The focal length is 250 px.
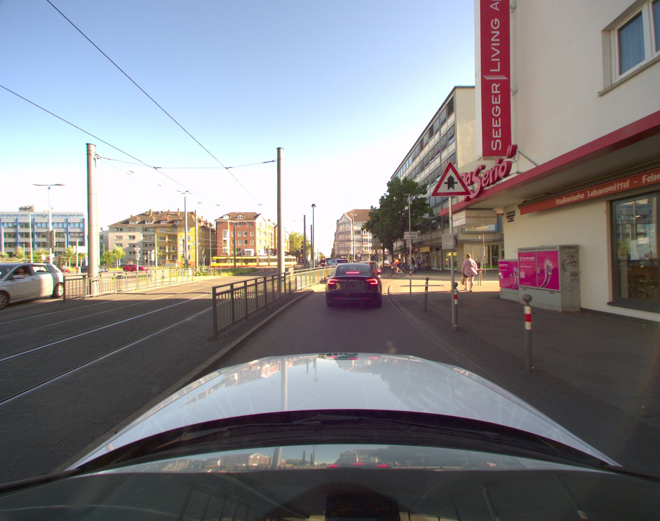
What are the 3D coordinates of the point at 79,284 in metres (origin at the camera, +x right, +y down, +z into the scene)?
(-9.67, 0.94, 9.37)

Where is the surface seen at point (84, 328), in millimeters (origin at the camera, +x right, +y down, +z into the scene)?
(-5447, 1501, 5388)

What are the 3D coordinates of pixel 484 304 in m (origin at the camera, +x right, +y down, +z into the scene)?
(4.66, 1.39, 7.69)

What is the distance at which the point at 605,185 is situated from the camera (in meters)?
5.41

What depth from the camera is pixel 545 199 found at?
6902mm

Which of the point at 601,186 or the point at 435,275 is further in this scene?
the point at 435,275

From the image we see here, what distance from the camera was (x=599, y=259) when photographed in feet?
19.3

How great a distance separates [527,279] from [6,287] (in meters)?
16.9

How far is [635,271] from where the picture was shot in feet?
20.7

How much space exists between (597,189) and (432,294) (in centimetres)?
578

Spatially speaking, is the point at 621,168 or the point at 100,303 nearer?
the point at 621,168

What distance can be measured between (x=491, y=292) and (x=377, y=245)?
4004cm

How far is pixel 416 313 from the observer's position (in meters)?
6.72

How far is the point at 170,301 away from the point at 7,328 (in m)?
3.69

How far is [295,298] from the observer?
923 cm

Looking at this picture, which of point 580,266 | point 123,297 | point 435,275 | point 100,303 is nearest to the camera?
point 580,266

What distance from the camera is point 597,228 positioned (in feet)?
19.5

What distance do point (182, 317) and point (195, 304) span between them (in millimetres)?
1850

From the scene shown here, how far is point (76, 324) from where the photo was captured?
5720 mm

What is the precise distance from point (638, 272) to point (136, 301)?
15.4 meters

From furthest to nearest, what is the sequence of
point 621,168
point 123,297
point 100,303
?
1. point 123,297
2. point 100,303
3. point 621,168

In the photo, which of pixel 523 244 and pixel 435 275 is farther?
pixel 435 275

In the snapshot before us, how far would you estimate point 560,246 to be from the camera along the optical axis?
6.40 meters
